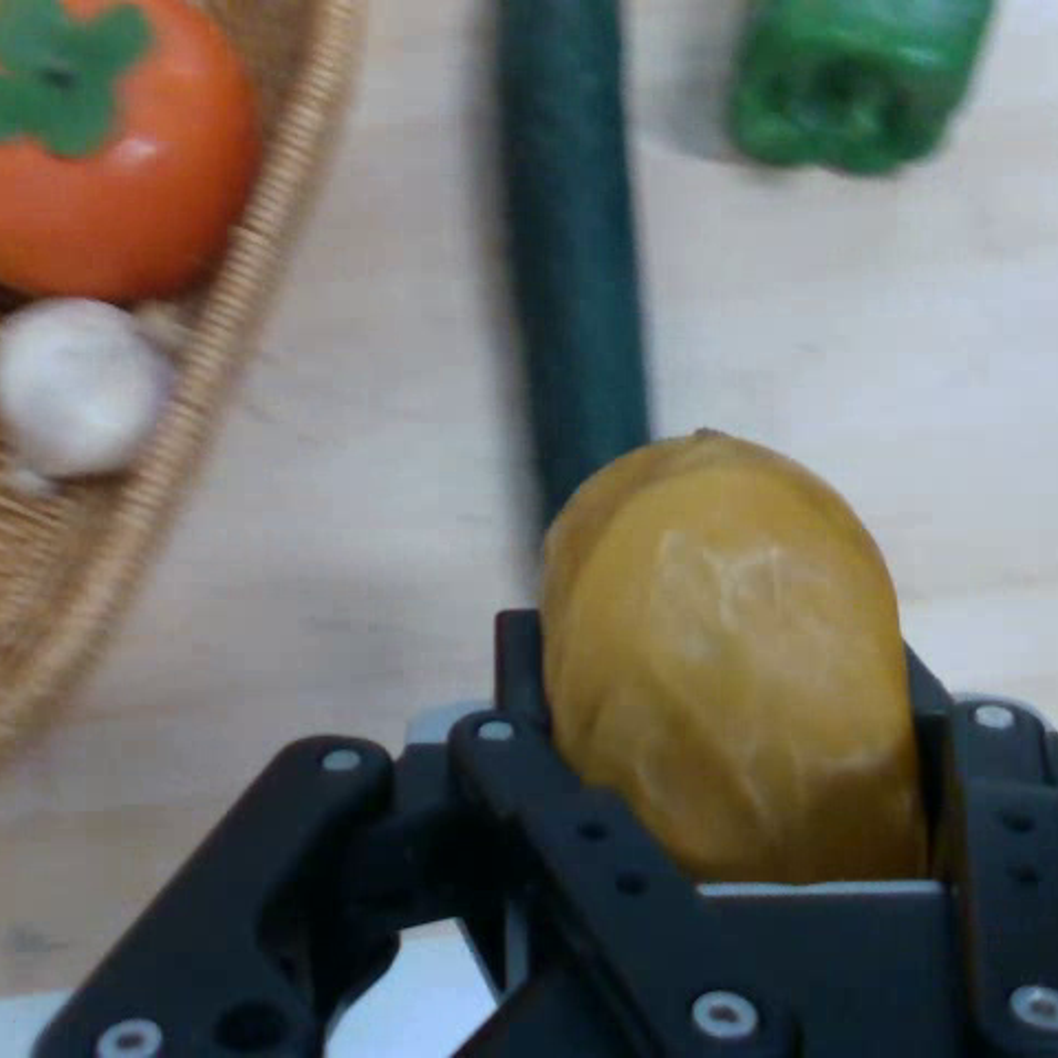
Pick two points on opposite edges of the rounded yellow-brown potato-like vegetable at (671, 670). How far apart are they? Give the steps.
Real size ≈ 4.3 cm
Endpoints: (544, 686), (903, 642)
Size in pixels = sqrt((903 - 544)^2 + (686 - 642)^2) = 362 px
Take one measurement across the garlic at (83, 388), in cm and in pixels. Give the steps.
Real size ≈ 4.4 cm
Endpoints: (64, 301), (101, 471)
Size in pixels = sqrt((101 - 64)^2 + (471 - 301)^2) = 174 px
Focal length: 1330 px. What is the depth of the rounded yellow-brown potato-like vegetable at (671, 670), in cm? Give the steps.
Distance from the camera = focal length * real size / size in pixels = 1330 * 4.3 / 362 = 15.8 cm
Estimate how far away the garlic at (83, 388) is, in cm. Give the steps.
Distance from the camera = focal length * real size / size in pixels = 1330 * 4.4 / 174 = 33.6 cm
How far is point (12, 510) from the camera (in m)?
0.372
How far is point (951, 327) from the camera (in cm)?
38.1
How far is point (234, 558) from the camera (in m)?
0.369
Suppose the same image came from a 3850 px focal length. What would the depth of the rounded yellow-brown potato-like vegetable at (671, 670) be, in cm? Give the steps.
Distance from the camera = focal length * real size / size in pixels = 3850 * 4.3 / 362 = 45.7 cm
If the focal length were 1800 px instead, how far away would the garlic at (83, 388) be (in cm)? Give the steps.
Distance from the camera = focal length * real size / size in pixels = 1800 * 4.4 / 174 = 45.5 cm
